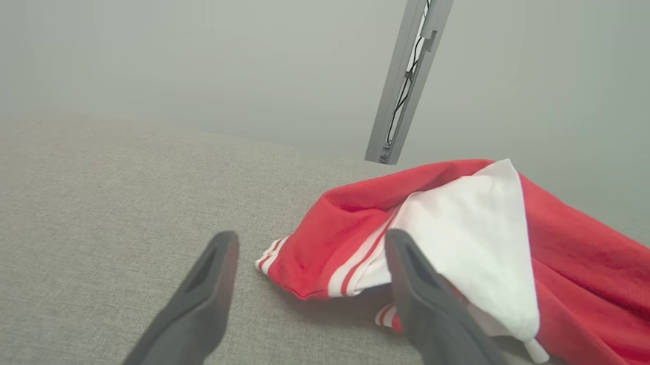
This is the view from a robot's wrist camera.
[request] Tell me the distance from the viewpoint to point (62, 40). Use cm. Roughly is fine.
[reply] 66
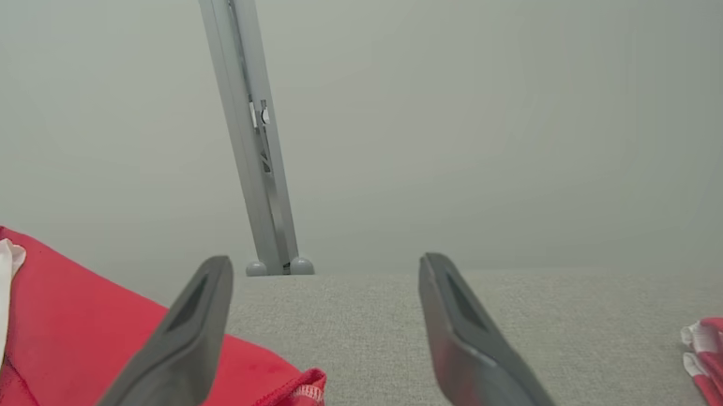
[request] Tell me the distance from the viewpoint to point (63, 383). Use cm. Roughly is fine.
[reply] 26
